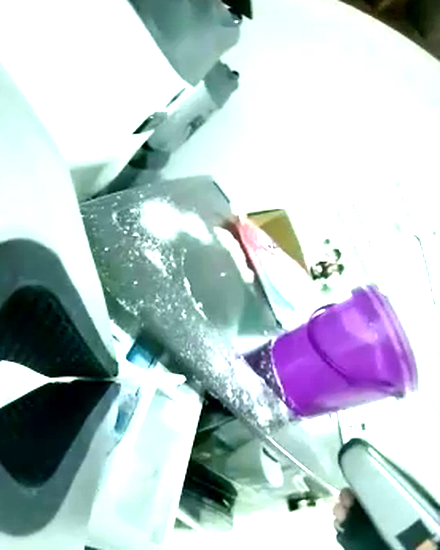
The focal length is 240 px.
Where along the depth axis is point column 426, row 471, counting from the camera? 2.88 meters
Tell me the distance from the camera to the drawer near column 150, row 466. 0.14 meters
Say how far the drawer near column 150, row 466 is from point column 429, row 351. 5.87 meters
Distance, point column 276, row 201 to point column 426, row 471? 6.07 meters
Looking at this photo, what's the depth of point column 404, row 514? 0.07 meters
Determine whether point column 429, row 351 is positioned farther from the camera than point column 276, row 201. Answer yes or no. yes
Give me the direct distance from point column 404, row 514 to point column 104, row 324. 0.19 meters
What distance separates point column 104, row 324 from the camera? 0.09 meters
